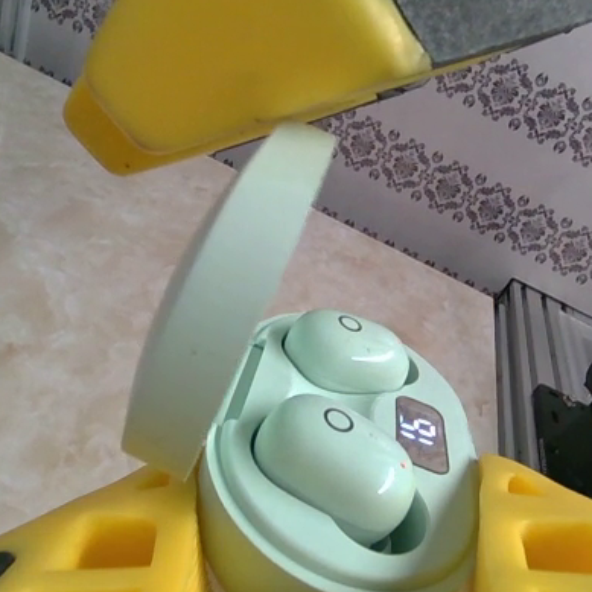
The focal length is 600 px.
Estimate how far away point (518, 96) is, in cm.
67.3
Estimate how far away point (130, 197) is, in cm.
57.7
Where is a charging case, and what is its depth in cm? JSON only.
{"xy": [215, 370], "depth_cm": 6.0}
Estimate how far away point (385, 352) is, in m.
0.099
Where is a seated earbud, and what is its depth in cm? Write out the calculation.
Pixel: (326, 454)
Endpoints: (268, 414), (407, 512)
Apparent span = sqrt((407 - 268)^2 + (512 - 414)^2) = 170 px
Real span ≈ 2.1 cm
Depth = focal length * real span / apparent span = 600 * 2.1 / 170 = 7.4 cm
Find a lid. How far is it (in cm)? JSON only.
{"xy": [225, 279], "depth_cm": 5.7}
